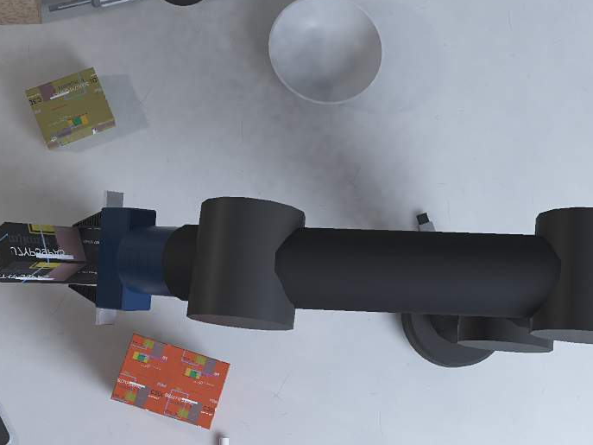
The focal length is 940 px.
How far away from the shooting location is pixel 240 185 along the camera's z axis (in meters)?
1.10

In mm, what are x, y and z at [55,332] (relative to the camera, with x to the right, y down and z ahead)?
(-265, 121, 1042)

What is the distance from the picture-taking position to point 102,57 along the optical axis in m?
1.11

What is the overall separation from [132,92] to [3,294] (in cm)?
27.2

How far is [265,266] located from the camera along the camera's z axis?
76.4 cm

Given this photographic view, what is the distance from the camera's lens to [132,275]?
85.6cm

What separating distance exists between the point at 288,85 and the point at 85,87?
0.23 metres

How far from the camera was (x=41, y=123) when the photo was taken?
105.4cm

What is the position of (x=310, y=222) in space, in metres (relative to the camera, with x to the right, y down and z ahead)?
(0.016, 0.000, 1.102)

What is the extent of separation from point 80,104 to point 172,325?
269 millimetres

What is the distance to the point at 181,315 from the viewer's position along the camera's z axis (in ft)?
3.48

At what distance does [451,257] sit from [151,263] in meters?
0.27

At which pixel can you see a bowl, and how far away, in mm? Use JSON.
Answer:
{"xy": [326, 49], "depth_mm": 1143}

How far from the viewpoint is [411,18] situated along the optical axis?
1170 millimetres

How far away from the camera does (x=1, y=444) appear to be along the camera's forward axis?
1.00 meters

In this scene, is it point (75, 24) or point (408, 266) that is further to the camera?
point (75, 24)

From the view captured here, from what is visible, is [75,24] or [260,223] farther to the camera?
[75,24]

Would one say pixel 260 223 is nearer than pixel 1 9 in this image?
Yes

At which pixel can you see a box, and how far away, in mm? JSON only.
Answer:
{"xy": [170, 381], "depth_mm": 878}
